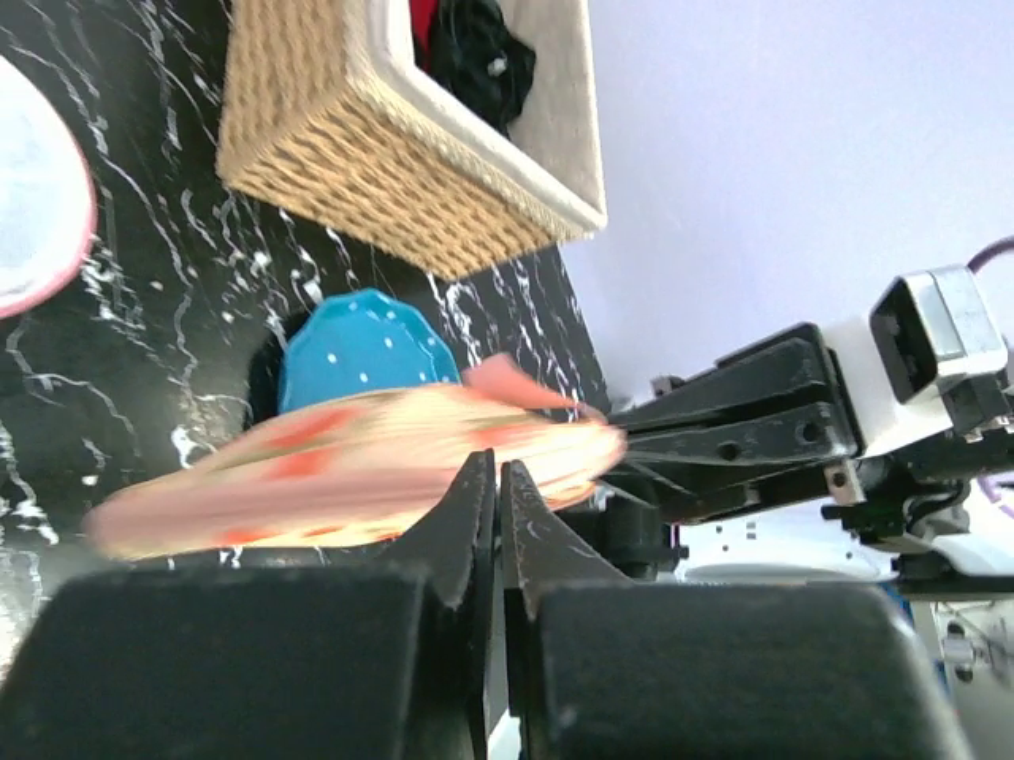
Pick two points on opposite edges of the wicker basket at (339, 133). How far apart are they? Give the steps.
Physical span: about 30.6 cm
Edges: (221, 140), (598, 140)
Span in pixels = 598 - 221 = 377 px
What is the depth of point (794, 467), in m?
0.256
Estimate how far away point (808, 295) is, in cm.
76.1
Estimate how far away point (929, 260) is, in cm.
68.9
